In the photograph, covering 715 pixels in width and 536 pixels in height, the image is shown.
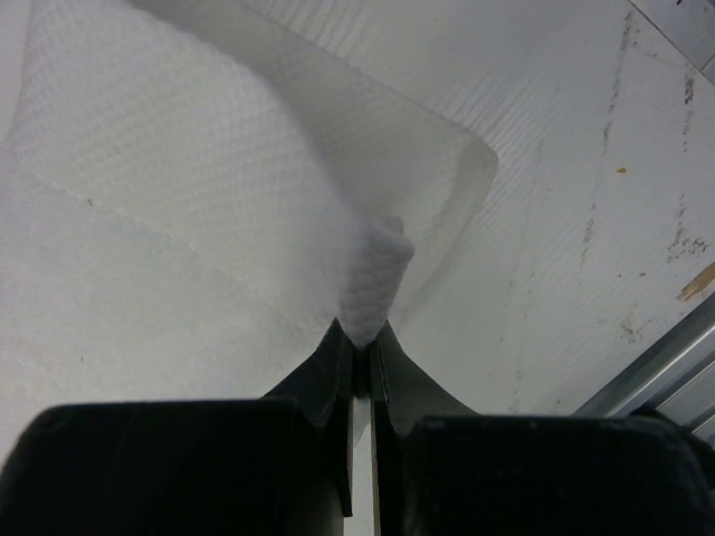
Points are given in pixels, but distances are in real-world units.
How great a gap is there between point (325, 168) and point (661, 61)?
14.4 cm

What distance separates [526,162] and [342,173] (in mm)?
82

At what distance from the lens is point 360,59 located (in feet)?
0.59

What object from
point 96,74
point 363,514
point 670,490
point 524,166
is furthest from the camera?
point 363,514

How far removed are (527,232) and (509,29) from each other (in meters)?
0.09

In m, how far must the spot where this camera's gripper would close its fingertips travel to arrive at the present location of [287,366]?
0.10

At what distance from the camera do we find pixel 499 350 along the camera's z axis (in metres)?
0.23

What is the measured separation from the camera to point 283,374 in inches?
9.56

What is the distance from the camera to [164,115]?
6.80 inches

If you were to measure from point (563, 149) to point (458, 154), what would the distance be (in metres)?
0.05

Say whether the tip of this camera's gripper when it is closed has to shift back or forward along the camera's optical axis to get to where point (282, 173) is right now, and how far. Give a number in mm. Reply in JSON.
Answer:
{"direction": "forward", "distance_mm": 31}

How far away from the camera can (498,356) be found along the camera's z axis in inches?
9.23

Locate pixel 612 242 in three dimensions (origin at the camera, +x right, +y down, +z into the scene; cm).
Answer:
(11.7, -1.5, 20.7)

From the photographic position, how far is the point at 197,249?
213 mm

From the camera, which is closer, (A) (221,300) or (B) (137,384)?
(A) (221,300)

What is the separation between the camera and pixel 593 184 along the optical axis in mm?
197

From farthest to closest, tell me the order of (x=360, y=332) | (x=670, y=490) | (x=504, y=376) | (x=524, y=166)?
(x=504, y=376), (x=524, y=166), (x=360, y=332), (x=670, y=490)

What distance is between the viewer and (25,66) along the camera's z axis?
0.571ft

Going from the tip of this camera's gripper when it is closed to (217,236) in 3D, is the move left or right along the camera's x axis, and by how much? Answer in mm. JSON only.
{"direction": "left", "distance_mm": 68}

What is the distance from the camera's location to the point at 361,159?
19.4 cm

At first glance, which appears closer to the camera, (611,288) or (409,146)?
(409,146)

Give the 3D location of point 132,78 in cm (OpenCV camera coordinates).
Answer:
(-8.9, -7.5, 16.5)

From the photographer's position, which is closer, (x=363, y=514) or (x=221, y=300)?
(x=221, y=300)

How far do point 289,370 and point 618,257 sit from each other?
17.7cm

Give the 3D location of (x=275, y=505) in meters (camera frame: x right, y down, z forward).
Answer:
(-0.007, 0.019, 0.035)

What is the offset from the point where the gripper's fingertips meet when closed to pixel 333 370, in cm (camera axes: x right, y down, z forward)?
(-0.6, 0.3, -5.4)
